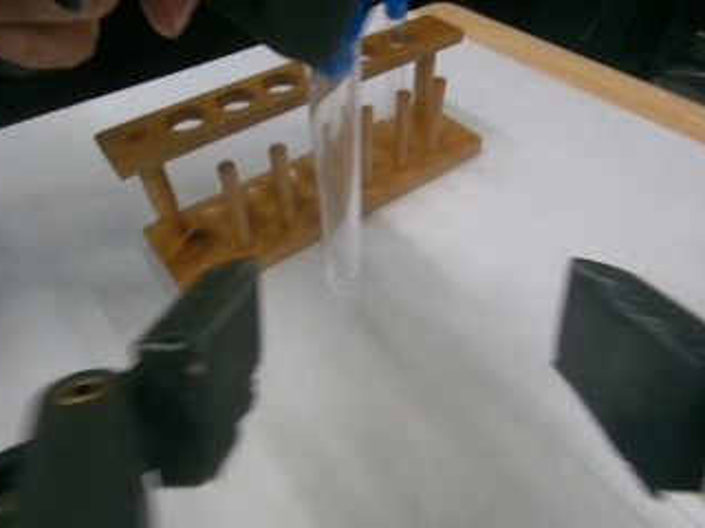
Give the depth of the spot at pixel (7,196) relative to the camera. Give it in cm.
35.2 centimeters
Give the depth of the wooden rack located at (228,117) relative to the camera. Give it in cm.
25.6 centimeters
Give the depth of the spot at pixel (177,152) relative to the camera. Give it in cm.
24.6 centimeters
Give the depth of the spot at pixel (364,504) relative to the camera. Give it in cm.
20.6 centimeters
